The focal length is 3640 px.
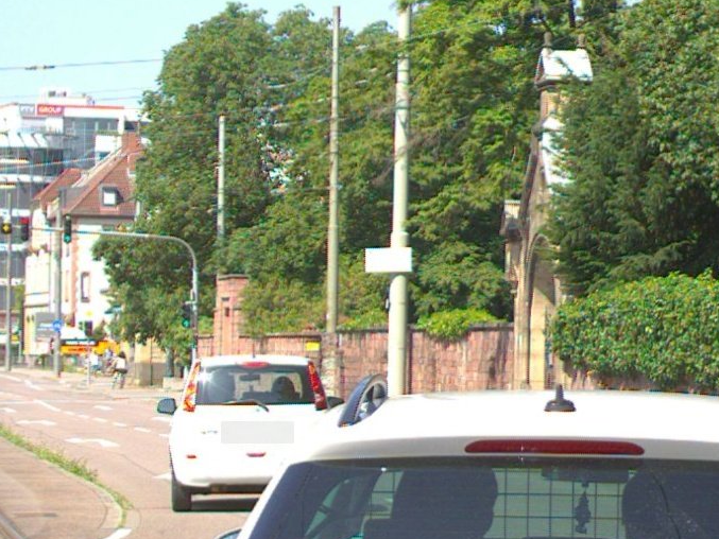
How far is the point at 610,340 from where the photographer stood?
62.1m

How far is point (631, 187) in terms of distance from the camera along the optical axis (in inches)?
2315

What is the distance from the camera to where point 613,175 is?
59287mm

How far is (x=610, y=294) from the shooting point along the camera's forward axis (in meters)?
63.2

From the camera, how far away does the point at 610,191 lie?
6204 cm

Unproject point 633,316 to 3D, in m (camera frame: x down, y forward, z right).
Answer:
(0.78, 60.16, 4.54)

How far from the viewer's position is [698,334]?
5325cm

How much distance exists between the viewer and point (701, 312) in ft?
173

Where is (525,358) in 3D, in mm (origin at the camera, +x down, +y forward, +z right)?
(1682, 69368, 3155)

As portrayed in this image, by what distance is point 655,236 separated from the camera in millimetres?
59800

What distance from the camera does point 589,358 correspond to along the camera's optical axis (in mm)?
61687

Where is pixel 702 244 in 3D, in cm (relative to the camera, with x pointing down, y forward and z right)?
(-41, 5949, 561)
